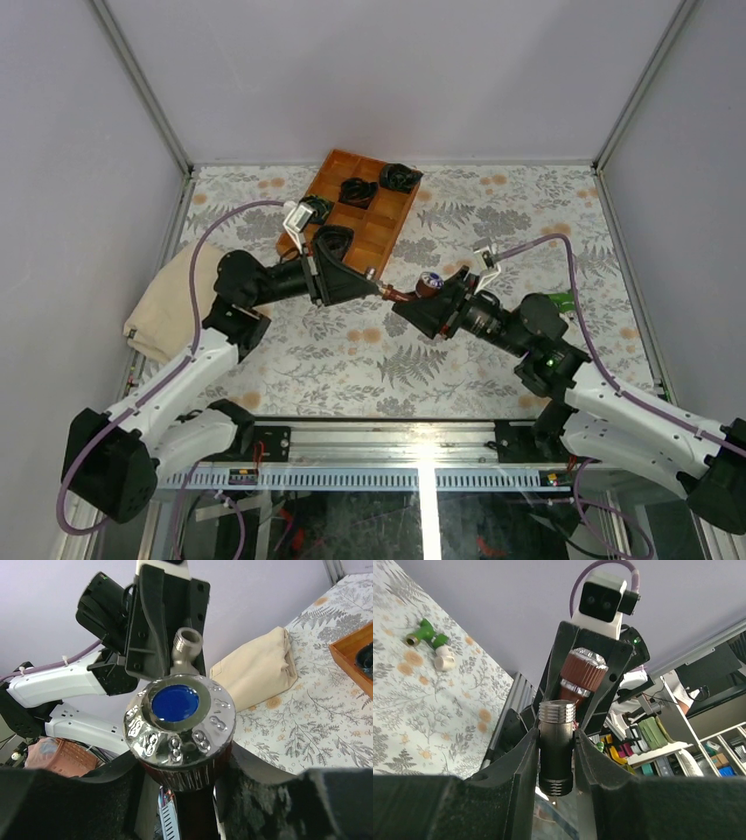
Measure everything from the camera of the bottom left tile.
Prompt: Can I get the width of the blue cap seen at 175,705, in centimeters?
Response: Around 1.8 cm.

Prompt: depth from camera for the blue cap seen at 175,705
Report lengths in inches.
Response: Around 3.4 in.

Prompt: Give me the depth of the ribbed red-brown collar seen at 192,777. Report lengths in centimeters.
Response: Around 8.2 cm.

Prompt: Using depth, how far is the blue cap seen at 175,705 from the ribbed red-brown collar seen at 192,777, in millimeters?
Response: Around 27 mm.

